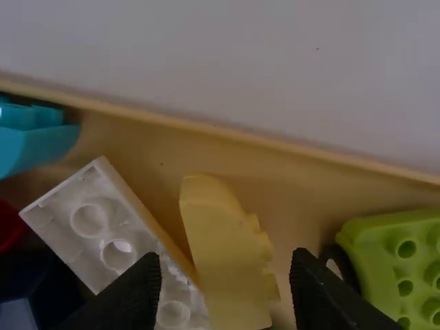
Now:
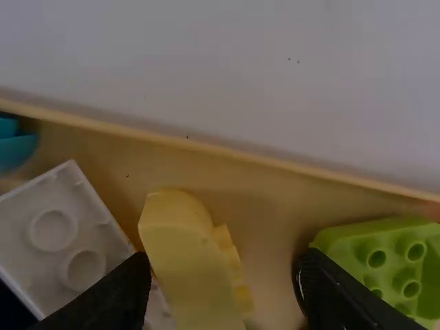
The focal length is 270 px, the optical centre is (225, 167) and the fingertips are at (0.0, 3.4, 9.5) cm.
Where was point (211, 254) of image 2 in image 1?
[245, 237]
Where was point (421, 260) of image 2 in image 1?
out of view
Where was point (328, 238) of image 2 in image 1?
[355, 228]
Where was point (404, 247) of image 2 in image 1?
[435, 238]
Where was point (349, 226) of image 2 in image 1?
[376, 217]
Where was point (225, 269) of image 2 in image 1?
[257, 254]
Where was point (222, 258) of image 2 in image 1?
[255, 242]
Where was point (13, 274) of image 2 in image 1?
[63, 253]
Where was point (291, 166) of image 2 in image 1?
[319, 153]
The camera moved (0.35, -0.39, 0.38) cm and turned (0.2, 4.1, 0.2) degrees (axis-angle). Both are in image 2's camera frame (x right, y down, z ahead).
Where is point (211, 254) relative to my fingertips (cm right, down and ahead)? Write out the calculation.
Same point in image 1: (245, 237)
Lens distortion: small
With the camera's turn undone = (245, 237) rotated by (-0.2, -4.1, -0.2) degrees = (226, 238)
Shift in y = 238 - 254 = -16 px
Pixels from centre = 238 - 167 = 71 px
Depth = (focal length · move down - pixels from centre · move ahead) / shift = (270 · (-0.39) - 71 · 0.38) / (-16) = (-105.3 - 26.98) / (-16) = -132.28 / (-16) = 8.3 cm
Right of the camera = (x - centre x) · depth / focal length = (211 - 225) · 8.3 / 270 = -0.4 cm
Down from the camera = (y - centre y) · depth / focal length = (254 - 167) · 8.3 / 270 = 2.7 cm
Offset = (right, down, depth) - fingertips = (-0.4, 2.7, 8.3) - (0.0, 3.4, 9.5) = (-0.4, -0.7, -1.2) cm
Would closing now pinch that exact spot? maybe
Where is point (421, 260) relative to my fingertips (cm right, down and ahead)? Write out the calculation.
Same point in image 1: out of view, so can't triangulate
Estimated depth ≈ 10.5 cm
Right of the camera = (x - centre x) · depth / focal length = (421 - 225) · 10.5 / 270 = 7.6 cm
Down from the camera = (y - centre y) · depth / focal length = (260 - 167) · 10.5 / 270 = 3.6 cm
Offset = (right, down, depth) - fingertips = (7.6, 3.6, 10.5) - (0.0, 3.4, 9.5) = (7.6, 0.2, 1.0) cm
Would closing now pinch that exact spot? no
